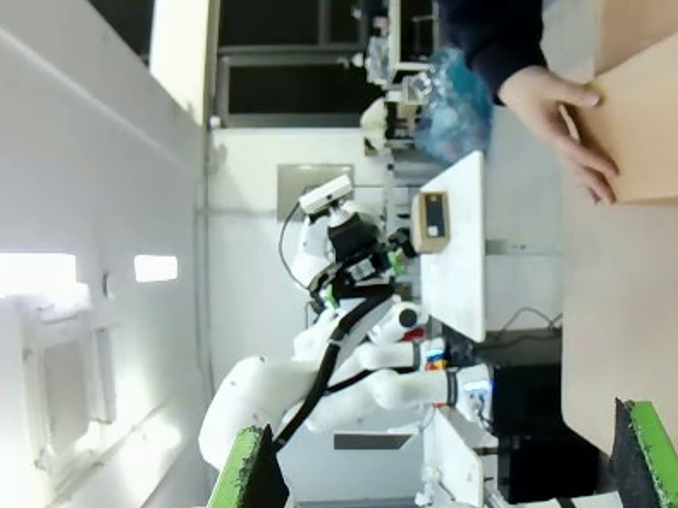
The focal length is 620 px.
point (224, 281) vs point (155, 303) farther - point (224, 281)
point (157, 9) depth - 439 cm
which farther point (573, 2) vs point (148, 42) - point (148, 42)
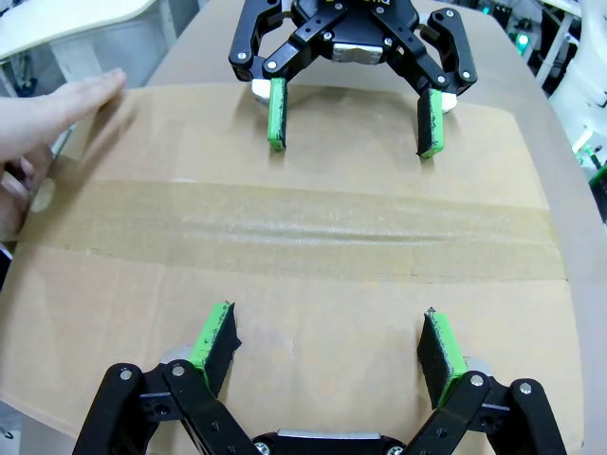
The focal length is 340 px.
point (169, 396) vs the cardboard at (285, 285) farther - the cardboard at (285, 285)
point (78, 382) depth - 13 cm
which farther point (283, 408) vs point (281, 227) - point (281, 227)
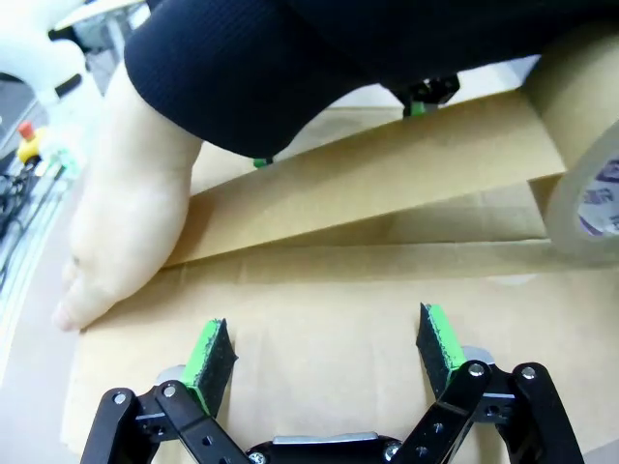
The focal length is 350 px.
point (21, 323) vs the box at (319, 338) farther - point (21, 323)
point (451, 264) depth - 18 cm
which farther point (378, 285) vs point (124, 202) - point (378, 285)
